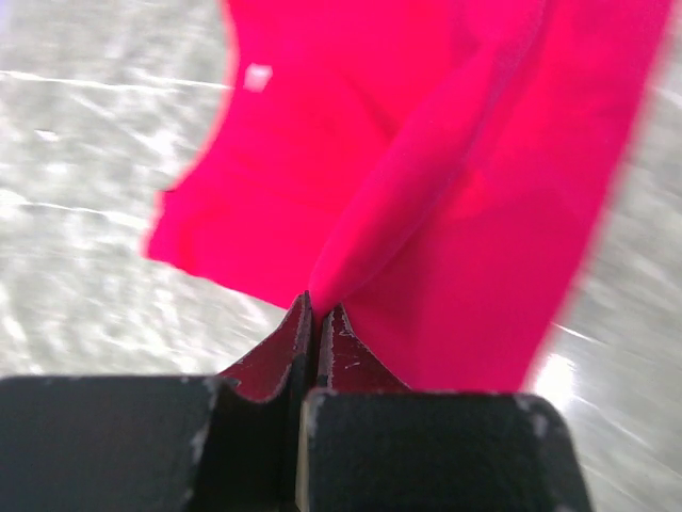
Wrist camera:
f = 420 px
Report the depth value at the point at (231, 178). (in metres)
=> Approximately 0.280 metres.
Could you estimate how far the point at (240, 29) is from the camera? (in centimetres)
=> The camera is 28.6 centimetres from the point at (240, 29).
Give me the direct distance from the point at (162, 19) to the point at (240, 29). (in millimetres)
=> The distance is about 69 millimetres.
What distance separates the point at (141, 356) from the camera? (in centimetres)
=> It's 30.4 centimetres away.
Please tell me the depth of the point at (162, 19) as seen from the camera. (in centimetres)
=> Maybe 30.7 centimetres.
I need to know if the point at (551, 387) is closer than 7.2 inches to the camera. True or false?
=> False.
